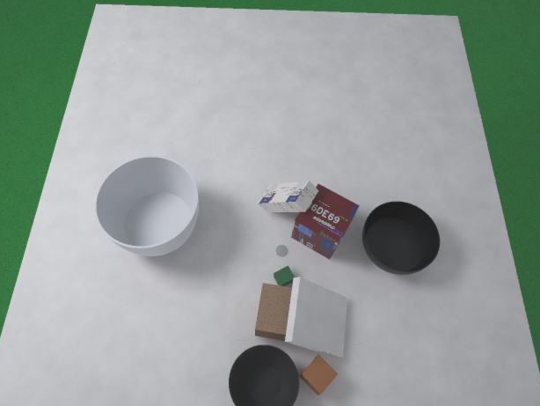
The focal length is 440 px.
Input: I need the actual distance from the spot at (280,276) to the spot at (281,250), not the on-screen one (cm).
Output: 6.1
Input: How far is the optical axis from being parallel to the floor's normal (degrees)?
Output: 25
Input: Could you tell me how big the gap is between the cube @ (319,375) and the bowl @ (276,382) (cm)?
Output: 0.6
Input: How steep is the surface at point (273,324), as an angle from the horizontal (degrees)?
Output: 0
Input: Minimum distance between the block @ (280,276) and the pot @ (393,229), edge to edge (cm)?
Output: 14.4
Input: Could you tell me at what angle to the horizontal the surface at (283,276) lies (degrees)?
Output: 0
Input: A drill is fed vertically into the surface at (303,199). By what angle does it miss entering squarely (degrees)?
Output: 38
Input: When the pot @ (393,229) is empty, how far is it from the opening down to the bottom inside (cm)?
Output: 5.0
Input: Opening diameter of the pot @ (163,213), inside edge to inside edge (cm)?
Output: 17.9
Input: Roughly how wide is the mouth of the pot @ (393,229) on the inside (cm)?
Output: 13.9
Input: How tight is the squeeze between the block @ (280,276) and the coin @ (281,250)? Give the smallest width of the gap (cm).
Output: 2.6
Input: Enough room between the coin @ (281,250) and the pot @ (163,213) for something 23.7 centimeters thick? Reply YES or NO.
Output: NO
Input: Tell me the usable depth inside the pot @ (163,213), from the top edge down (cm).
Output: 10.6
